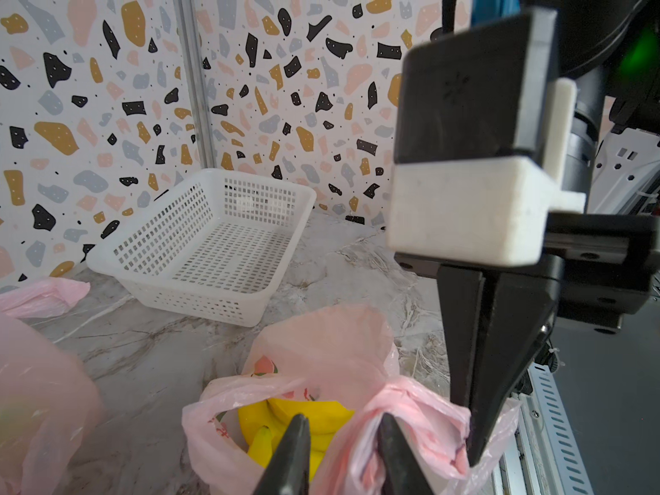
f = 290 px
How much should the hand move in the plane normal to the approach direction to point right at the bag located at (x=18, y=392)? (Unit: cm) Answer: The gripper should go 27.1 cm to the left and 10.7 cm down.
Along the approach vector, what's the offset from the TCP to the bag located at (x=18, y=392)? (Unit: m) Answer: 0.105 m.
